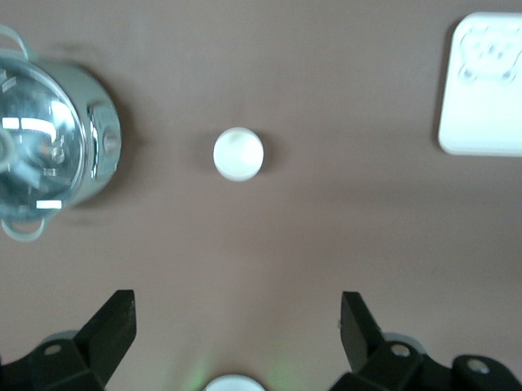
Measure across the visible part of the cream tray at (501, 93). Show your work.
Physical size ≈ 23.2 cm
Opposite edges: (492, 13), (492, 155)
Apparent size = 155 − 13 = 142 px
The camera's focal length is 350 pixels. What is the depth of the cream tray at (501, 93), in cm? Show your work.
Distance from the camera = focal length × physical size / apparent size = 350 × 23.2 / 142 = 57.2 cm
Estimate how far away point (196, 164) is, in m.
0.63
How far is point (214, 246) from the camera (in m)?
0.67
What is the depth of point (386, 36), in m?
0.57
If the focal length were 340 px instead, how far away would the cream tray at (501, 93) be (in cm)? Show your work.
Distance from the camera = focal length × physical size / apparent size = 340 × 23.2 / 142 = 55.5 cm
